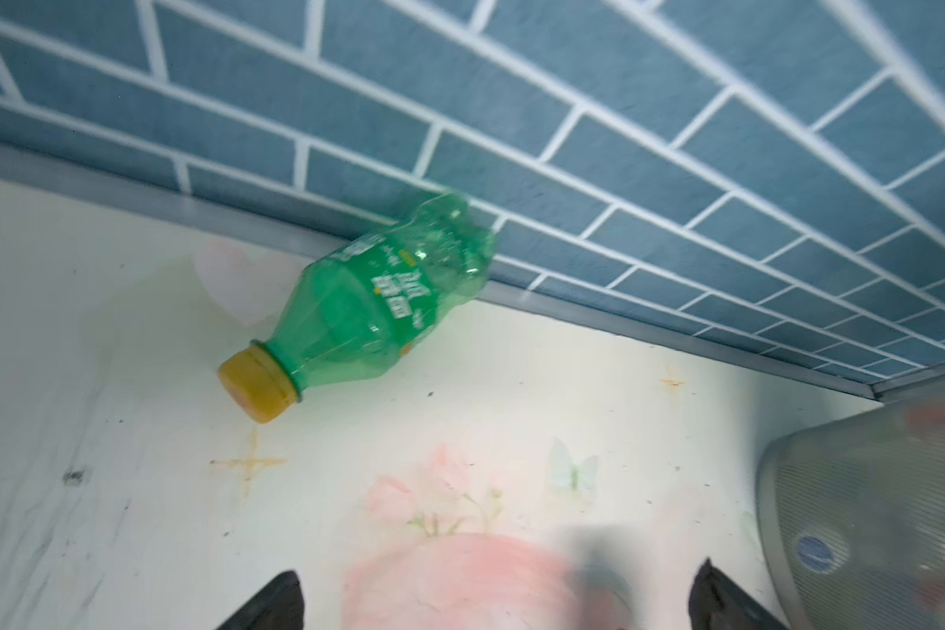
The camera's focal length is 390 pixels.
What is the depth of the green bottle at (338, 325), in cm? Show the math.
Actual span ≈ 15.4 cm
Endpoints: (242, 407), (468, 216)
Apparent span = √((468 − 242)² + (407 − 216)²) = 296 px
Depth = focal length × actual span ÷ apparent span = 390 × 15.4 ÷ 296 = 20.3 cm
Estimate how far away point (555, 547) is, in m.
0.25
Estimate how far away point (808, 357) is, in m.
0.51
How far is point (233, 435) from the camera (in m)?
0.19
